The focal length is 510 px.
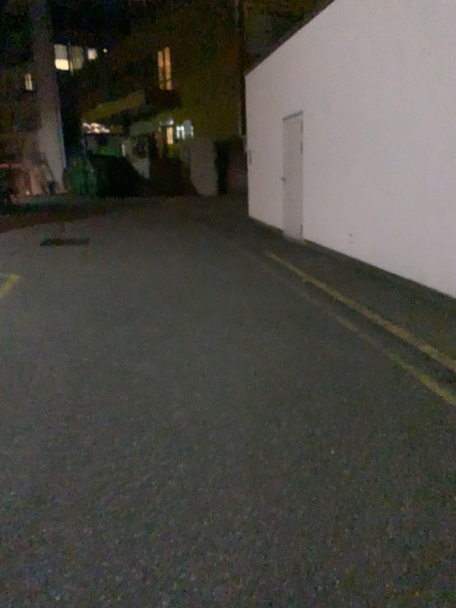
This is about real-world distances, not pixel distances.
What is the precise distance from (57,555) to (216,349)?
2198 millimetres

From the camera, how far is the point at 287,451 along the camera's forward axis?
8.32 ft

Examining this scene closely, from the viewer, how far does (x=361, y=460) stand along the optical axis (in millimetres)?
2455

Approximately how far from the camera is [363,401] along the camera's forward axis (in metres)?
3.07

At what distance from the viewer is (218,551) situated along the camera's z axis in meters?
1.89

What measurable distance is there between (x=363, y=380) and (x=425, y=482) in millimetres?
1108

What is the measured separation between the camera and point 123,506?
2.14 metres

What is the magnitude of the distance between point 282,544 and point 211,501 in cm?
38

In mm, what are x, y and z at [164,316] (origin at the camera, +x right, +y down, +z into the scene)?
(-590, 174, 4746)

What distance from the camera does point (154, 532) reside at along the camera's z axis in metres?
1.99

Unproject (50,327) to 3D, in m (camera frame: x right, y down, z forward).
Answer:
(-1.57, 0.27, 4.49)

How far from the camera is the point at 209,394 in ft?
10.4

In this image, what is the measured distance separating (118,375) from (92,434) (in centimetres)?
79

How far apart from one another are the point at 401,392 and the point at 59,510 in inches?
83.2

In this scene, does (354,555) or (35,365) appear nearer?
(354,555)

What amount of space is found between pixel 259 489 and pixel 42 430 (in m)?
1.27

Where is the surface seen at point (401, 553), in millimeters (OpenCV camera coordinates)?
(643, 944, 1870)

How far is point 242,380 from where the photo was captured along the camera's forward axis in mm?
3381

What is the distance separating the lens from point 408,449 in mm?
2561
